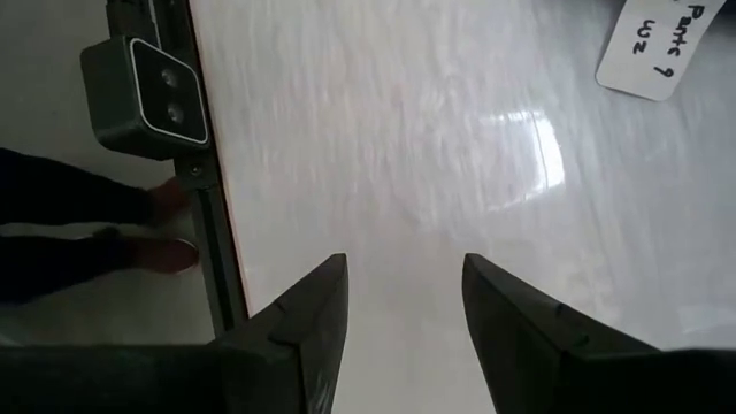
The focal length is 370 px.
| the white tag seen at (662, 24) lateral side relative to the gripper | right |
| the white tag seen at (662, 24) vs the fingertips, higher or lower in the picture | higher |
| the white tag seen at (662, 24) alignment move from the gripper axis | right 13.4cm, up 7.7cm |
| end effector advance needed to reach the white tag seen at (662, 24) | 10.6cm |
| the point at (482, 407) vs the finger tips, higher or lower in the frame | lower |
